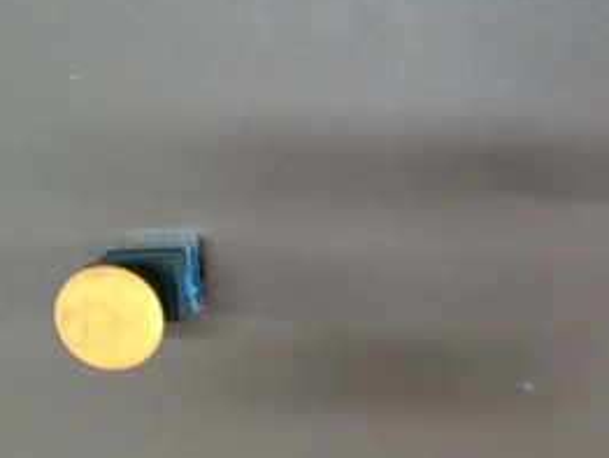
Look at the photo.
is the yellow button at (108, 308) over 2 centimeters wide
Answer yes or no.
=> yes
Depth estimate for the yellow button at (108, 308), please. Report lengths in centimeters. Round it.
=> approx. 32 centimeters
